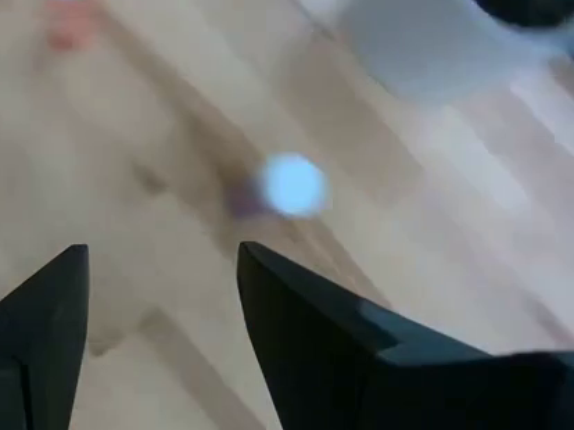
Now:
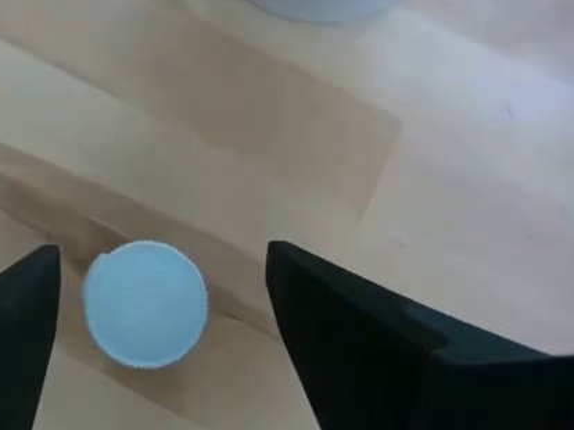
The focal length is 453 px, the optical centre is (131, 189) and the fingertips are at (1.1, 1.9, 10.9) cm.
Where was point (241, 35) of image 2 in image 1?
[355, 89]
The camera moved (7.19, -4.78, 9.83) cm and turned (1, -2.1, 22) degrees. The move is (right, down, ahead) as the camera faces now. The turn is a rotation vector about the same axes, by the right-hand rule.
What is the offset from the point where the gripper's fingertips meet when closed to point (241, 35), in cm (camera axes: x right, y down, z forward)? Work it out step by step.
Same point in image 1: (355, 89)
Lens distortion: small
Corrected for the turn = (355, 89) rotated by (-1, 2.1, -22) degrees = (321, 15)
Parallax in x = 321 - 241 = 80 px
Pixels from centre = 321 - 131 = 190 px
Depth = (focal length · move right - pixels from centre · move ahead) / parallax = (453 · 7.19 - 190 · 9.83) / 80 = (3257.07 - 1867.7) / 80 = 1389.37 / 80 = 17.4 cm
Right of the camera = (x - centre x) · depth / focal length = (241 - 131) · 17.4 / 453 = 4.2 cm
Down from the camera = (y - centre y) · depth / focal length = (35 - 189) · 17.4 / 453 = -5.9 cm
From the fingertips = (right, down, depth) - fingertips = (4.2, -5.9, 17.4) - (1.1, 1.9, 10.9) = (3.1, -7.8, 6.5) cm
Would closing now pinch that exact spot? no
